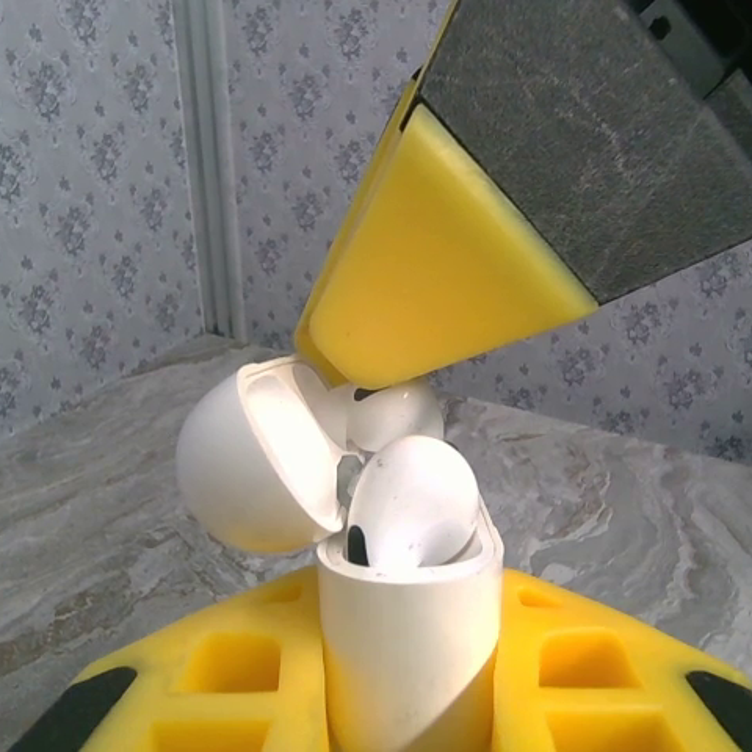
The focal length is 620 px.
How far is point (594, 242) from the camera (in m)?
0.078
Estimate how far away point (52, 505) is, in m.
0.495
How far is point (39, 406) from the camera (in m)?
0.627
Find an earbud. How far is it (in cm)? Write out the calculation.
Position in the image: (414, 508)
Edges: (351, 503), (478, 503)
Apparent span = 478 - 351 = 127 px
Physical span ≈ 1.5 cm
Depth = focal length × physical span / apparent span = 620 × 1.5 / 127 = 7.3 cm
